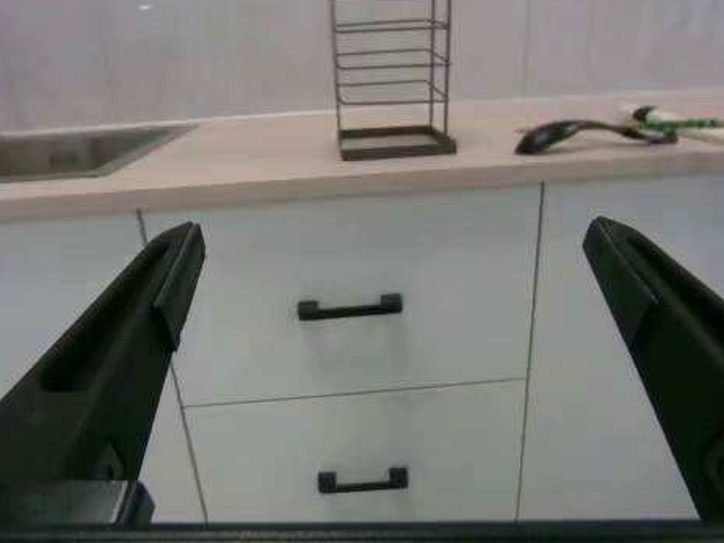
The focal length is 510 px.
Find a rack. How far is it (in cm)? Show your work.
Position in the image: (409, 66)
Edge pixels: (334, 70), (450, 68)
Size in pixels = √((450 − 334)² + (70 − 68)²) = 116 px
Real size ≈ 22.8 cm
Distance = focal length × real size / size in pixels = 510 × 22.8 / 116 = 100.2 cm
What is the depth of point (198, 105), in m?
0.981
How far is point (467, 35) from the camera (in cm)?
99.1
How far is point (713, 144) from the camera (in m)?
0.507
